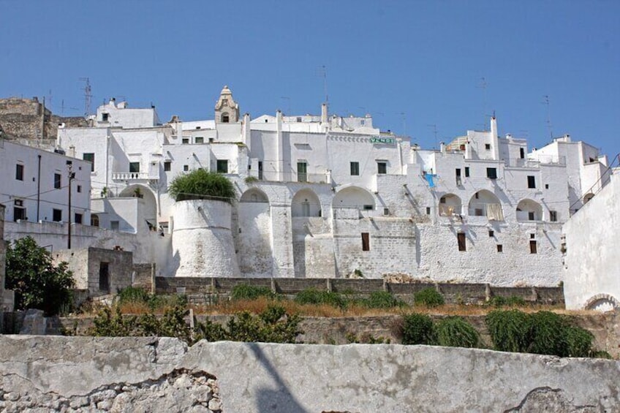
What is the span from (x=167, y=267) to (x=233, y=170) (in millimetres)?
8328

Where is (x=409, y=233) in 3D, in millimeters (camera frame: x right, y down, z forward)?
(6497, 1774, 51875)

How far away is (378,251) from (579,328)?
28.1 metres

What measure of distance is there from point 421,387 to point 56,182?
41.5 meters

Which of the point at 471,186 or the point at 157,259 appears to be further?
the point at 471,186

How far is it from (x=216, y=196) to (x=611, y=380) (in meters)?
42.9

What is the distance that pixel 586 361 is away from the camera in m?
6.03

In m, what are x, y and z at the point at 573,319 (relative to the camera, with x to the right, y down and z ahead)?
(7.79, 3.33, 23.38)

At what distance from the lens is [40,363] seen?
595 centimetres

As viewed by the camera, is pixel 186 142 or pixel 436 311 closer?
pixel 436 311

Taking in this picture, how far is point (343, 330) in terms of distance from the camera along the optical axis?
22.6 metres

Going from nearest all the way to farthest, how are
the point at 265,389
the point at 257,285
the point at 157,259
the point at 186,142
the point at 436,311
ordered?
the point at 265,389
the point at 436,311
the point at 257,285
the point at 157,259
the point at 186,142

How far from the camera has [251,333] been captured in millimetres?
17500

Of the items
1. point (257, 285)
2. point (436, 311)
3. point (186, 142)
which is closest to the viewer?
point (436, 311)

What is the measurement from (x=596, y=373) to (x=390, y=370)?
1.59 metres

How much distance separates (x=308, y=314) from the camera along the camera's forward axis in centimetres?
2366

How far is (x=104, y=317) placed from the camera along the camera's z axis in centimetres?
1825

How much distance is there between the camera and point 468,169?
56.5 metres

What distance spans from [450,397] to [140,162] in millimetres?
48550

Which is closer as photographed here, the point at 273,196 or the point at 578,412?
the point at 578,412

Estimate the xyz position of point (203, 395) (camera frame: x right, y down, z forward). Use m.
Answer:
(-0.79, 1.41, 5.88)

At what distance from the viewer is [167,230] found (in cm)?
4831

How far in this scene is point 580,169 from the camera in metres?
60.9
